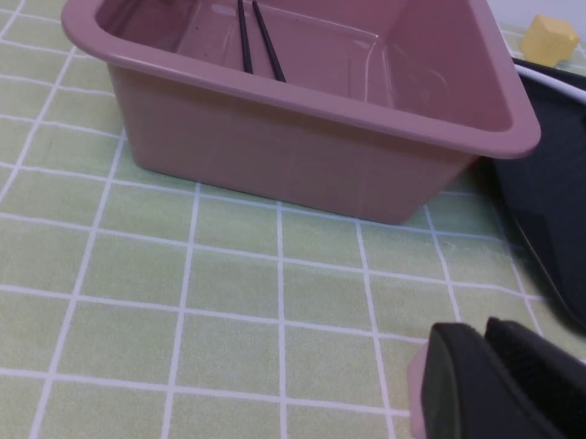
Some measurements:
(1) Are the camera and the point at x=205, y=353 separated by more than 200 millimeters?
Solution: Yes.
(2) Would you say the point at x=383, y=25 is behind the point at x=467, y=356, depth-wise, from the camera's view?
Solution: Yes.
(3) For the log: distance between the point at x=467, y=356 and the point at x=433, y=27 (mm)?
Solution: 356
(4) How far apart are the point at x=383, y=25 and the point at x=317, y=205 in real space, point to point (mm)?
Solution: 250
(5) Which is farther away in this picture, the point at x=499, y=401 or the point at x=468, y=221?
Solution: point at x=468, y=221
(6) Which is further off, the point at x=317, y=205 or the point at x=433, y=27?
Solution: point at x=433, y=27
